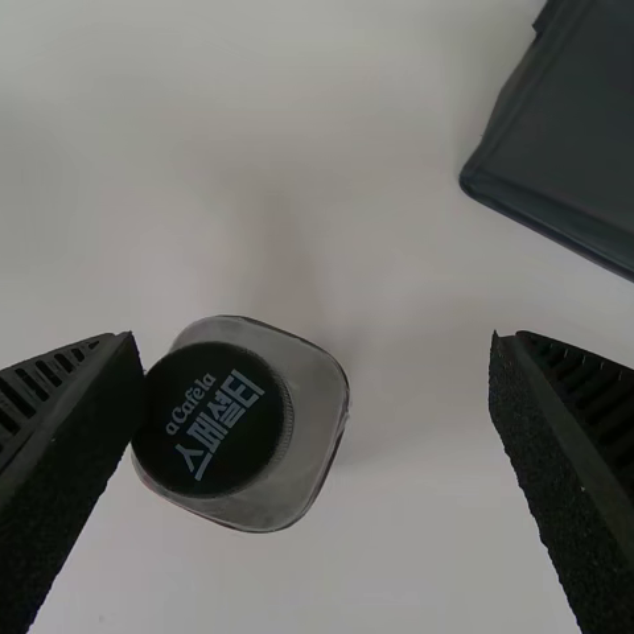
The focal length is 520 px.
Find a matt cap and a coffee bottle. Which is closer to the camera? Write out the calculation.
Matt cap: at (214, 449), depth: about 12.1 cm
Coffee bottle: at (321, 396), depth: about 16.5 cm
Depths: 12.1 < 16.5
Closer to the camera: matt cap
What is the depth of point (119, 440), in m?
0.10
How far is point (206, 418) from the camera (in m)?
0.12
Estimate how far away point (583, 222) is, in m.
0.30
